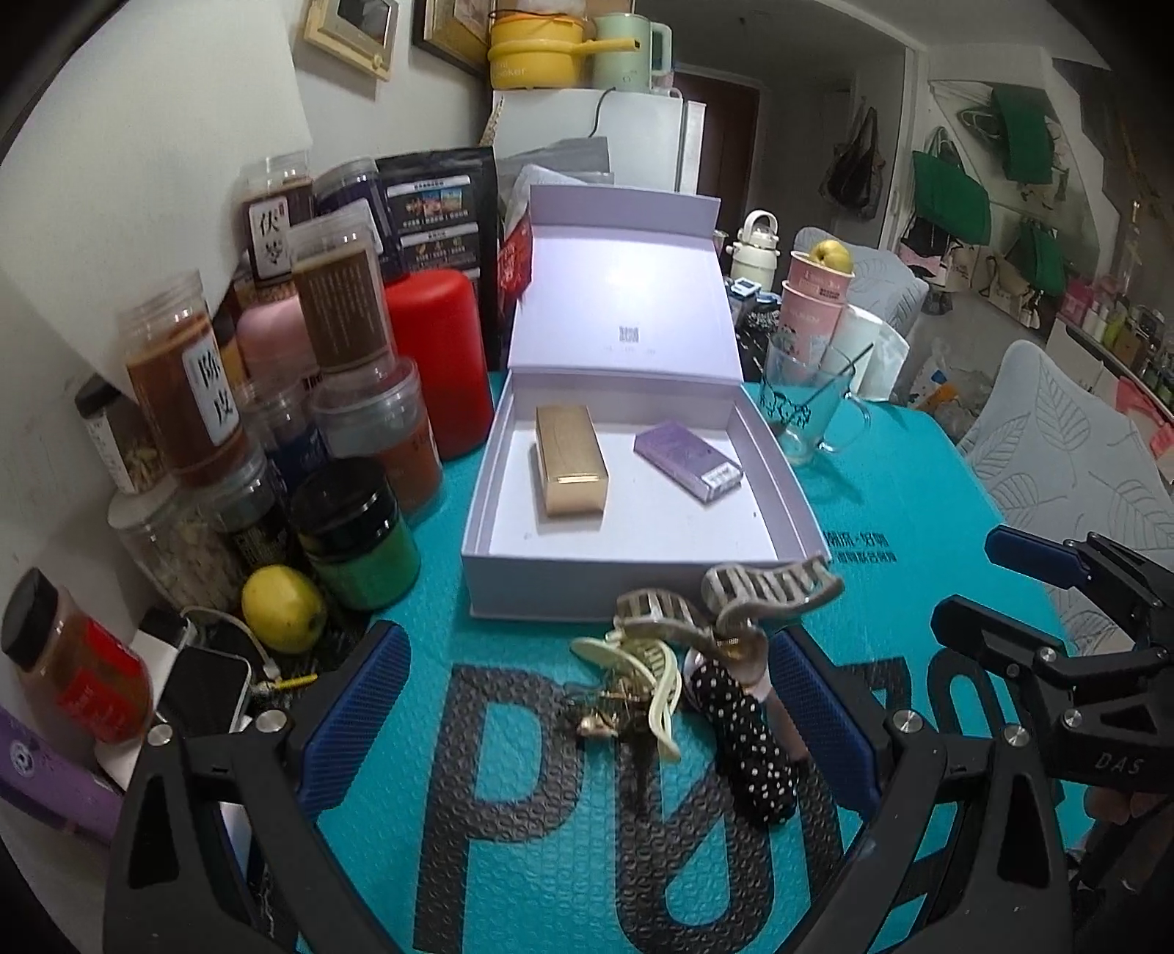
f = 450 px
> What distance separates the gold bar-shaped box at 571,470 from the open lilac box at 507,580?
10.3 cm.
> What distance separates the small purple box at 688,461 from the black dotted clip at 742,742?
23.5 cm.
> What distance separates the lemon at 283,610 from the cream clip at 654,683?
21.2 cm.
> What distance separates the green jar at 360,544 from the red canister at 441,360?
16.3 cm.
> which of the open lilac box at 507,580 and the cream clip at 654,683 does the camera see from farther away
The open lilac box.
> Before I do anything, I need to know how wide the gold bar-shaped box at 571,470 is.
4.9 cm.
